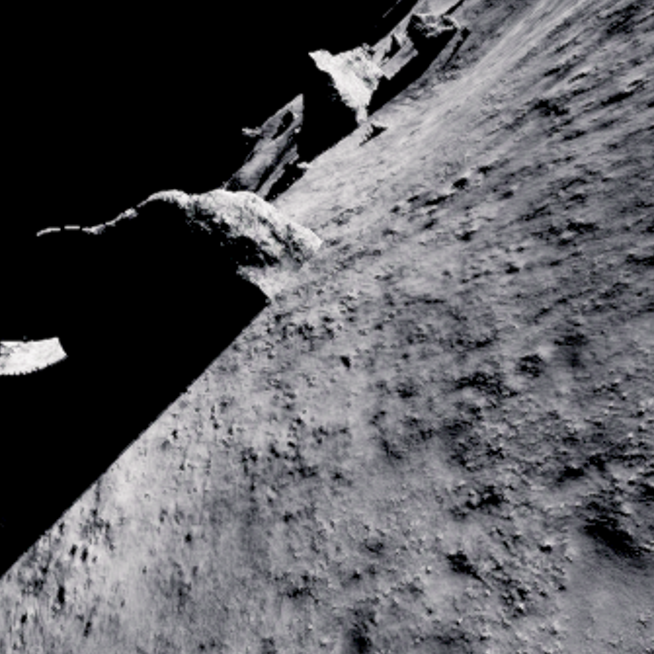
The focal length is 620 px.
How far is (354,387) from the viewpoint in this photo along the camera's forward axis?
15.2m

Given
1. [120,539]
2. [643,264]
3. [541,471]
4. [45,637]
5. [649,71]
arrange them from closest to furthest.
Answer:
1. [541,471]
2. [643,264]
3. [649,71]
4. [45,637]
5. [120,539]

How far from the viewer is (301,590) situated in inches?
425

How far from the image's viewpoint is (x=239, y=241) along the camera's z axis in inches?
1047

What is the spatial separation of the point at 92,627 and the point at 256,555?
20.3 ft

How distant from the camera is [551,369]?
9.78 m

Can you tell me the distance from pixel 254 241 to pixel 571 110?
1377 centimetres

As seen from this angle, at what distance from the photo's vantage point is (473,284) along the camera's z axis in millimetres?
14350

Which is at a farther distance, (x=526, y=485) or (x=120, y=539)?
(x=120, y=539)

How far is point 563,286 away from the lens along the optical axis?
11301mm

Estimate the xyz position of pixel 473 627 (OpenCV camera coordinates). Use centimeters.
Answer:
(184, 379, 725)

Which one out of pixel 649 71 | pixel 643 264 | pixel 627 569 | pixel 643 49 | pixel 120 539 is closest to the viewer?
pixel 627 569

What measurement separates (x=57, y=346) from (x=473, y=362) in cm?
2462

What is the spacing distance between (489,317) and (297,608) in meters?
6.74

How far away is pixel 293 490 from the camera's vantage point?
1367cm

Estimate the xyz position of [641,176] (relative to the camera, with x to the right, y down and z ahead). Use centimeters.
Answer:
(614, -290, 1179)

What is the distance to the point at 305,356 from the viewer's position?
63.3 ft

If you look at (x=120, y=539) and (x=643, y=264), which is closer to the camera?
(x=643, y=264)

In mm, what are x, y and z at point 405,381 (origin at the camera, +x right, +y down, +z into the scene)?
(1759, 1231, 13476)

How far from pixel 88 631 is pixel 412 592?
36.4 feet

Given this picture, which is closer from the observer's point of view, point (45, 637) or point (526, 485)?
point (526, 485)

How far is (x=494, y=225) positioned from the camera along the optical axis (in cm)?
1582

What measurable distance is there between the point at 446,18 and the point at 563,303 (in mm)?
63717
